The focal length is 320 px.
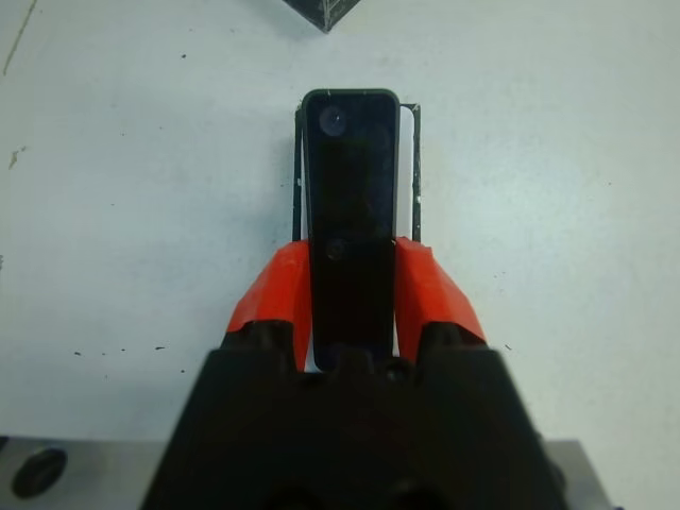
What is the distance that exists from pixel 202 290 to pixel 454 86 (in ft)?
0.47

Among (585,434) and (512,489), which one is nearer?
(512,489)

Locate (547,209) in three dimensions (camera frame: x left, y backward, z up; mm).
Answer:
(-87, -139, 29)

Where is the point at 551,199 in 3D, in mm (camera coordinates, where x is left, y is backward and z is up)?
(-89, -139, 33)

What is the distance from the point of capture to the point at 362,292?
11.6 cm

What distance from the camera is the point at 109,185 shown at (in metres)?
0.14

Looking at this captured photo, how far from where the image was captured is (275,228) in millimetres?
137

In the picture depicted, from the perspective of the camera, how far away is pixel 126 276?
0.14m

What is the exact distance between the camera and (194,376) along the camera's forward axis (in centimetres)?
13.3

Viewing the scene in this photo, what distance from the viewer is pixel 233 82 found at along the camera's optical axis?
0.14 m

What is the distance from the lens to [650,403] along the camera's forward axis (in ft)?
0.44

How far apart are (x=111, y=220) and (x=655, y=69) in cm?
26.0

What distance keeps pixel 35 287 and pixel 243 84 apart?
0.417 ft

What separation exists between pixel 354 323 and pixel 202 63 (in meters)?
0.13

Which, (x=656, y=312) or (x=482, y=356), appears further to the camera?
(x=656, y=312)

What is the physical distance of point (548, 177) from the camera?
0.459 feet

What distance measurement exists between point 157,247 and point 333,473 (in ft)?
0.42

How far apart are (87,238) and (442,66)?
17.4 cm

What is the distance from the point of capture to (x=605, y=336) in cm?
13.6

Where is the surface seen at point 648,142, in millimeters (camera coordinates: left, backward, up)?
(-137, -142, 61)

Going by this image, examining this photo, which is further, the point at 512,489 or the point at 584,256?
the point at 584,256
